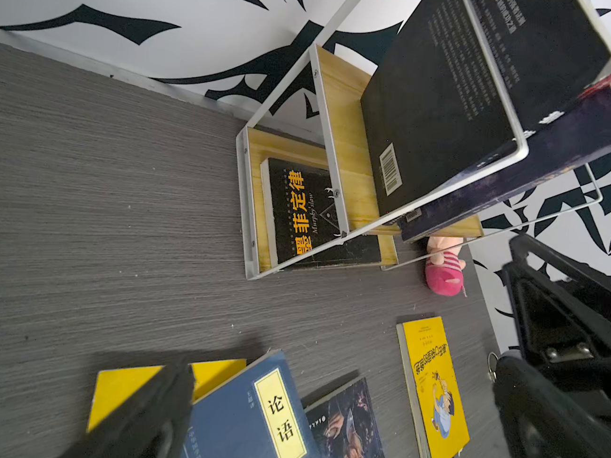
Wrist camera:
If a person described the black book at (433, 110) as being to the left of the navy book at (250, 448) here, did they make an error? Answer in JSON. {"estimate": "yes"}
Scanning the photo from left to right, which object comes up first: the navy book at (250, 448) or the black book at (433, 110)? Answer in JSON. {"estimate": "the navy book"}
Taking the top-left corner as the origin, which would have the maximum y pixel coordinate, the black book at (433, 110) or the navy book at (250, 448)? Answer in JSON. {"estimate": "the navy book"}
